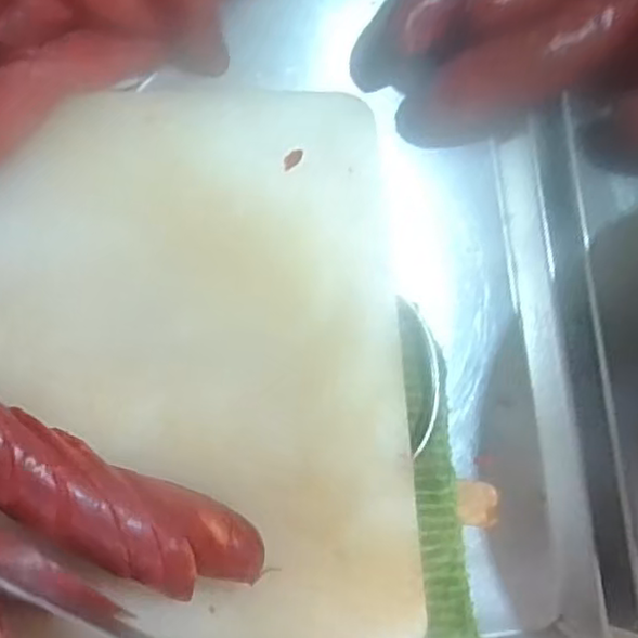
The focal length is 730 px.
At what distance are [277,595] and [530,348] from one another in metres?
0.20

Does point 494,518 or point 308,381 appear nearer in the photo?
point 308,381

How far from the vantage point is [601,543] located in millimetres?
419

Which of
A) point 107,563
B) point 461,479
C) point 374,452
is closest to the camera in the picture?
point 107,563

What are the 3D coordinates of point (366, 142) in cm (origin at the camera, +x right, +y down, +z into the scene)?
(2.1, -9.2, 41.9)

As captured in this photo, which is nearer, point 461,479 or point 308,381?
point 308,381

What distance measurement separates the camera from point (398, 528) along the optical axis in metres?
0.37

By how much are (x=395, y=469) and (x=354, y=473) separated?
0.02 meters

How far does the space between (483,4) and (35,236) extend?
255 millimetres

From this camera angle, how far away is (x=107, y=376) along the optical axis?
0.34 meters

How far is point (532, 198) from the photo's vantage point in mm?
444

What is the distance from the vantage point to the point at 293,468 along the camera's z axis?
0.36 m

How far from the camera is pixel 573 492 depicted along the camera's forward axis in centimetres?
42.4

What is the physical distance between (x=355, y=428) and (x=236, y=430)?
6.1 cm

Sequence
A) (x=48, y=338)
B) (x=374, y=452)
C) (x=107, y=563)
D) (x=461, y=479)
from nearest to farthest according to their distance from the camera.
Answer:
1. (x=107, y=563)
2. (x=48, y=338)
3. (x=374, y=452)
4. (x=461, y=479)

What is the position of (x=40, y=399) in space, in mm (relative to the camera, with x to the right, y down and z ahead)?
(-132, 38, 327)

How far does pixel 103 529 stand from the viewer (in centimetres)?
29.3

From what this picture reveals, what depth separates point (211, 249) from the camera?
1.205 feet

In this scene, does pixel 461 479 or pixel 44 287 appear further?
pixel 461 479

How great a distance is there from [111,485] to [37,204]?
0.475ft

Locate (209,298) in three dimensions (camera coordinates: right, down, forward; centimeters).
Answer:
(-5.5, -1.0, 36.1)

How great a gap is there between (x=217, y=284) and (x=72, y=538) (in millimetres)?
144

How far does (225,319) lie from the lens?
36.1 cm
